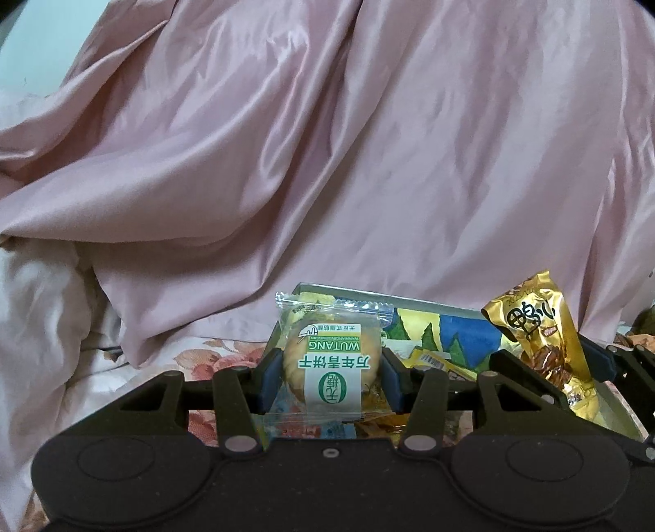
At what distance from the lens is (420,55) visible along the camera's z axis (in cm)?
33.3

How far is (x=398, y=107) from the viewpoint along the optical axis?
366 millimetres

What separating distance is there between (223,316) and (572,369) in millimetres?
316

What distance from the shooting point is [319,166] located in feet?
0.949

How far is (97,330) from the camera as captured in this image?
0.249 m

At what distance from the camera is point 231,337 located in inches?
11.23

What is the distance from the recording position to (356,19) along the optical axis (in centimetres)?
22.4

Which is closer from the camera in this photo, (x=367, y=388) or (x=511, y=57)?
(x=367, y=388)

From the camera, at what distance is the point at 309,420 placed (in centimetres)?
12.7

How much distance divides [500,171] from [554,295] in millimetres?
263

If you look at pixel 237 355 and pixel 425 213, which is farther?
pixel 425 213

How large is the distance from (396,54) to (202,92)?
0.699 ft

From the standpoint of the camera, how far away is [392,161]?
1.275 feet

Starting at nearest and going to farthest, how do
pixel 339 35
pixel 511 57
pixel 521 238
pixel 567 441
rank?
pixel 567 441
pixel 339 35
pixel 511 57
pixel 521 238

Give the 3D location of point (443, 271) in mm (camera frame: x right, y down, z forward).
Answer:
(162, -16, 420)

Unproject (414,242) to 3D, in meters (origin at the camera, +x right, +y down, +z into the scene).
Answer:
(0.115, -0.055, 0.413)

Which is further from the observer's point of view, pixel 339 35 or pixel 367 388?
pixel 339 35

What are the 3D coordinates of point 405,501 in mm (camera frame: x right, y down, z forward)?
(13, 39, 43)

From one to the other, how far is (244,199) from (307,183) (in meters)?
0.072

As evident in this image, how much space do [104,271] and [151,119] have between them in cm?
17.3

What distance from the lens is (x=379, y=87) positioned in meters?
0.277

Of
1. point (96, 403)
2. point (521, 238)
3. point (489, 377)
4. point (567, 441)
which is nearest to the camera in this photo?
point (567, 441)

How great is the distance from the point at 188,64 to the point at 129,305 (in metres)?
0.264
